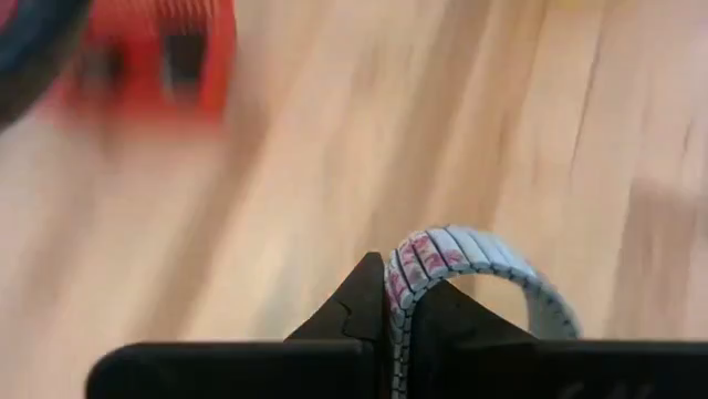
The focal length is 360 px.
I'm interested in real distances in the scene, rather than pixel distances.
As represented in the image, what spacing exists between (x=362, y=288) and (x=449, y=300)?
19 millimetres

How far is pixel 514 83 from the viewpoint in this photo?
288 mm

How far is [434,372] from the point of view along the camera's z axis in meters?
0.065

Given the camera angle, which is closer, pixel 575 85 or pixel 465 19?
pixel 575 85

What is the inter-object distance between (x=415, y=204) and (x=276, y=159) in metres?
0.112

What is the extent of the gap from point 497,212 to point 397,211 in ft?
0.236

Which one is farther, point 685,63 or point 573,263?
point 685,63

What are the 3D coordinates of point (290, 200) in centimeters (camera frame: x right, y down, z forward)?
(-4.9, -0.2, 26.7)

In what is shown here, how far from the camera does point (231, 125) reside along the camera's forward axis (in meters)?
0.286

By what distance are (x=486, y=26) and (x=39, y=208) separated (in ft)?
1.277

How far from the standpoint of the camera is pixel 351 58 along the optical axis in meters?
0.300

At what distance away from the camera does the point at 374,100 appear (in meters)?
0.288

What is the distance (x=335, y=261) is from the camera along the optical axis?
0.254m

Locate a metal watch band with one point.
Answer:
(478, 269)

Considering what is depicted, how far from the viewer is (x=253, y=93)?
29.4cm

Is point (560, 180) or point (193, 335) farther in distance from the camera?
point (560, 180)

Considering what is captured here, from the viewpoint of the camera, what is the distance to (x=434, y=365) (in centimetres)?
6.5

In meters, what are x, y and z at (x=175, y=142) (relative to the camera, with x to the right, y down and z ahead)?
(-0.144, -0.048, 0.284)
